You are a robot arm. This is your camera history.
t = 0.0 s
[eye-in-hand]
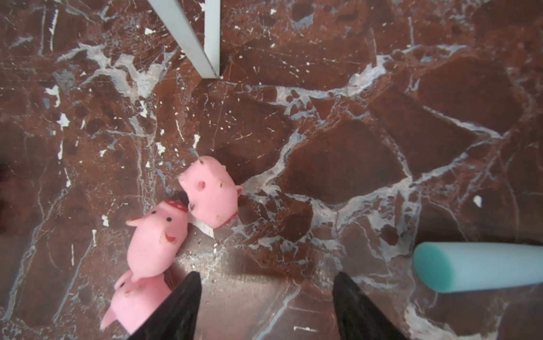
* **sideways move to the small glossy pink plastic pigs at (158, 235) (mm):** 66 left
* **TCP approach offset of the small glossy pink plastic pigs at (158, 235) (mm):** 31
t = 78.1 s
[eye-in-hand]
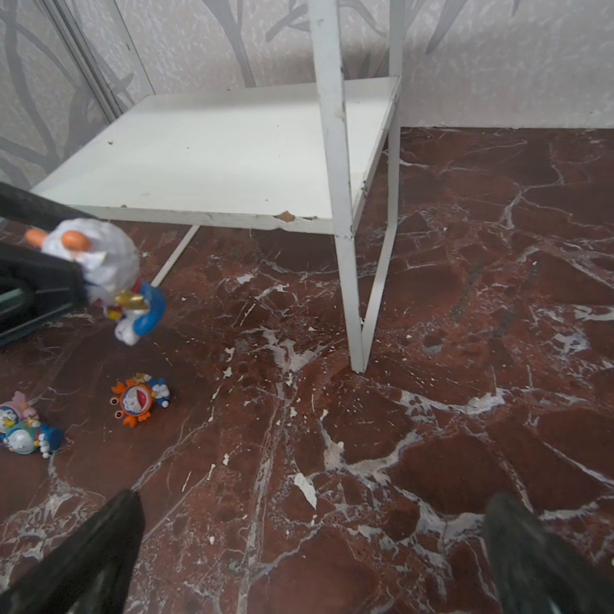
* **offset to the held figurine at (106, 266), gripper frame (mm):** 64 left, then 49 up, then 45 forward
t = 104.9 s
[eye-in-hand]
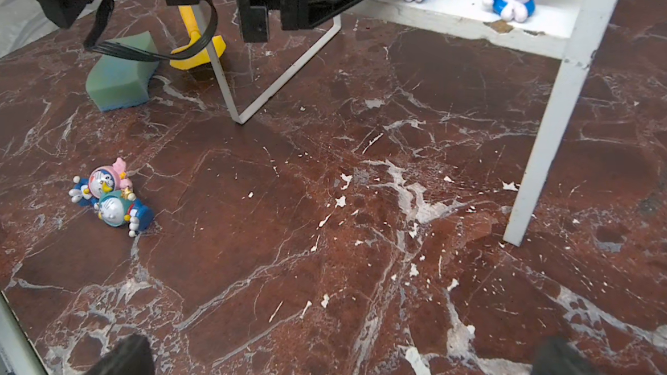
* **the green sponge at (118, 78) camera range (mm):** 448
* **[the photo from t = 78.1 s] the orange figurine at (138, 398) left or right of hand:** left
